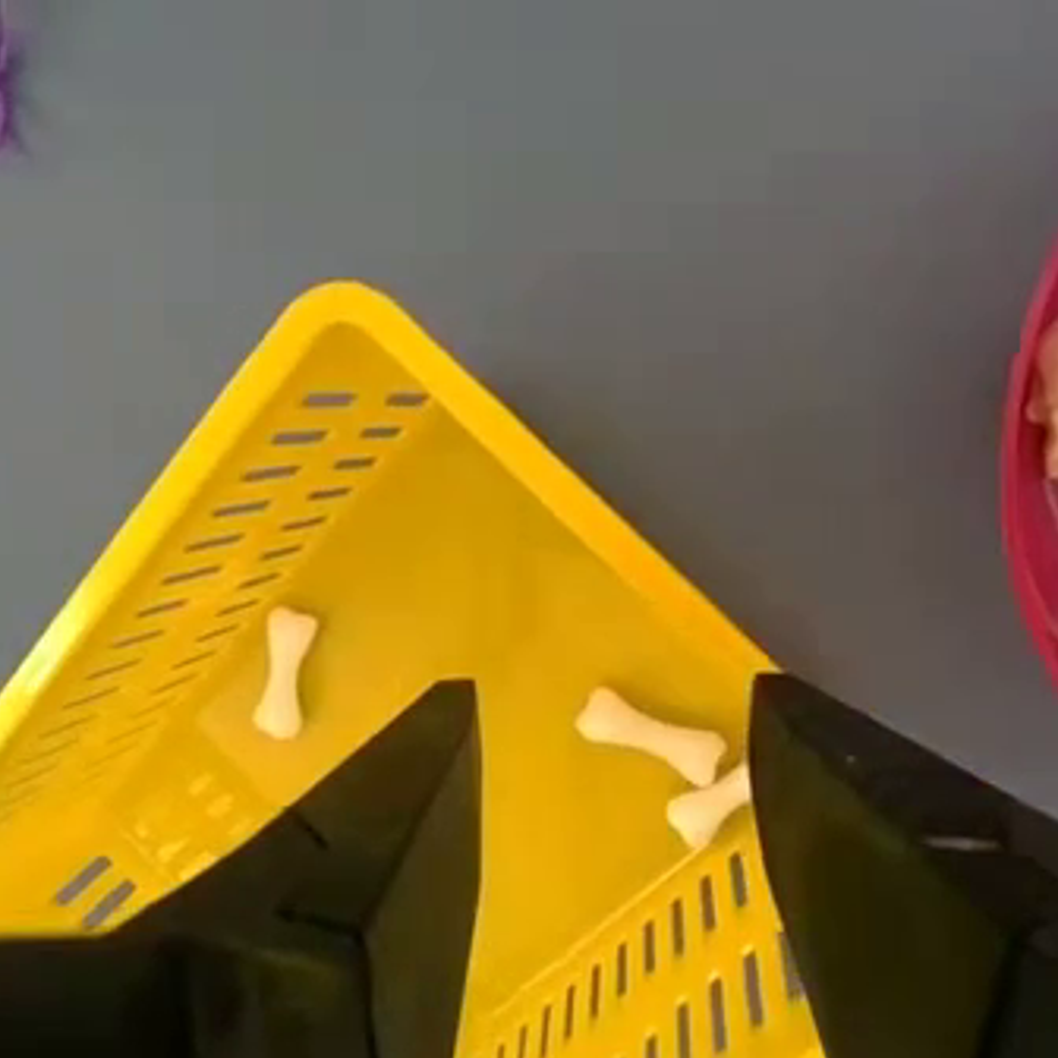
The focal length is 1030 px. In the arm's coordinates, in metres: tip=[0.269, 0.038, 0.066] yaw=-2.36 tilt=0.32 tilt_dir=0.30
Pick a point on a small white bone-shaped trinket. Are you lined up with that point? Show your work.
Small white bone-shaped trinket: pixel (700, 807)
Where the gripper would land: (699, 591)
Gap right in the image ≈ 0.002 m
Gap up in the image ≈ -0.037 m
Image right, in the arm's axes = (cos(yaw), sin(yaw)) = (cos(-2.36), sin(-2.36)) = (-0.710, -0.704)
Image up, in the arm's axes = (-sin(yaw), cos(yaw)) = (0.704, -0.710)
Move = gap right × image right + gap up × image up = 0.002 × (-0.710, -0.704) + (-0.037) × (0.704, -0.710) = (-0.027, 0.025) m
Target = tip + move = (0.269, 0.038) + (-0.027, 0.025) = (0.242, 0.063) m
Distance to move = √((-0.027)² + 0.025²) = 0.037 m
Lined up (within 0.02 m)? 0.037 ≥ 0.02, so no
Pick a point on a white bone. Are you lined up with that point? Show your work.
White bone: pixel (612, 722)
Where the gripper would land: (699, 591)
Gap right in the image ≈ -0.013 m
Gap up in the image ≈ -0.023 m
Image right, in the arm's axes = (cos(yaw), sin(yaw)) = (cos(-2.36), sin(-2.36)) = (-0.710, -0.704)
Image up, in the arm's axes = (-sin(yaw), cos(yaw)) = (0.704, -0.710)
Move = gap right × image right + gap up × image up = -0.013 × (-0.710, -0.704) + (-0.023) × (0.704, -0.710) = (-0.007, 0.025) m
Target = tip + move = (0.269, 0.038) + (-0.007, 0.025) = (0.262, 0.063) m
Distance to move = √((-0.007)² + 0.025²) = 0.026 m
Lined up (within 0.02 m)? 0.026 ≥ 0.02, so no
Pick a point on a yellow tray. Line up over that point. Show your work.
Yellow tray: pixel (360, 502)
Where the gripper would land: (699, 591)
Gap right in the image ≈ -0.059 m
Gap up in the image ≈ 0.013 m
Image right, in the arm's axes = (cos(yaw), sin(yaw)) = (cos(-2.36), sin(-2.36)) = (-0.710, -0.704)
Image up, in the arm's axes = (-sin(yaw), cos(yaw)) = (0.704, -0.710)
Move = gap right × image right + gap up × image up = -0.059 × (-0.710, -0.704) + 0.013 × (0.704, -0.710) = (0.051, 0.032) m
Target = tip + move = (0.269, 0.038) + (0.051, 0.032) = (0.320, 0.070) m
Distance to move = √(0.051² + 0.032²) = 0.060 m
Lined up before the move (within 0.02 m)? 0.060 ≥ 0.02, so no
